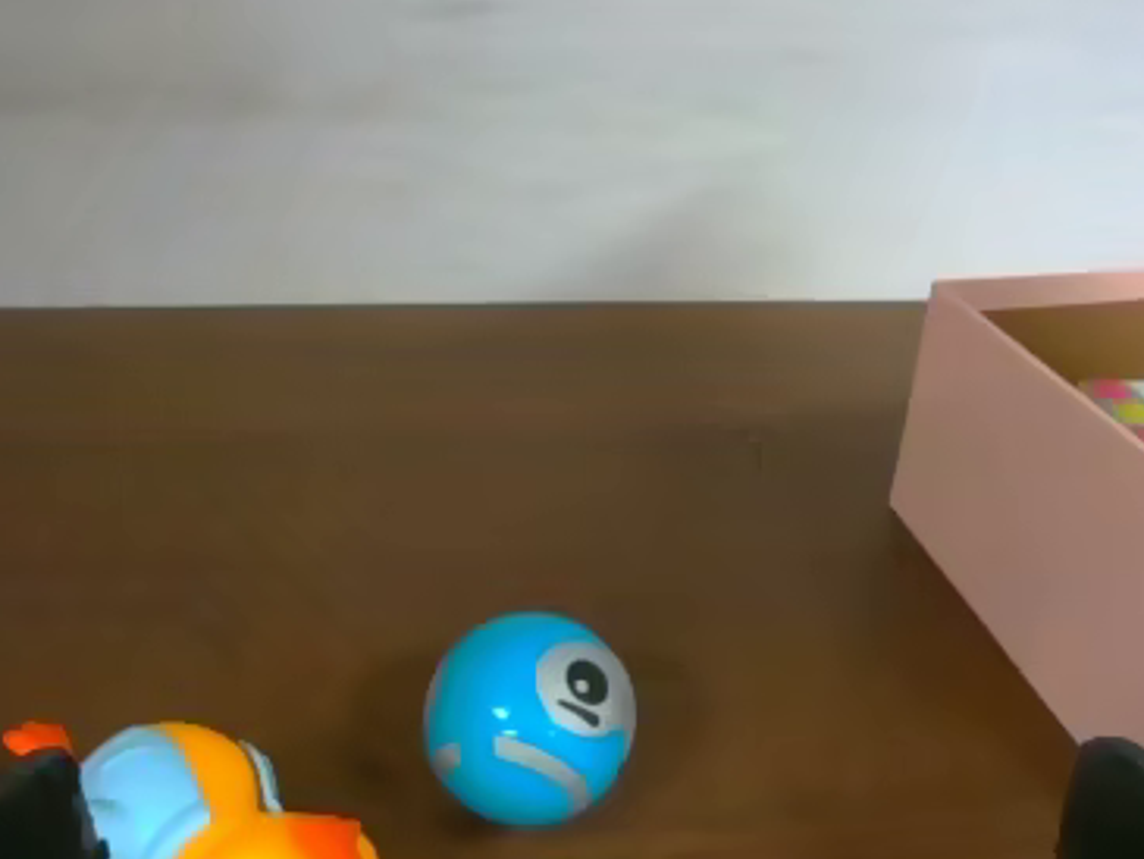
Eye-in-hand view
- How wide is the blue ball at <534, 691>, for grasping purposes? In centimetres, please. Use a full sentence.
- The width of the blue ball at <534, 691> is 5.5 cm.
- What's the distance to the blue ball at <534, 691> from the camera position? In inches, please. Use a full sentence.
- The range from the camera to the blue ball at <534, 691> is 10.3 in.
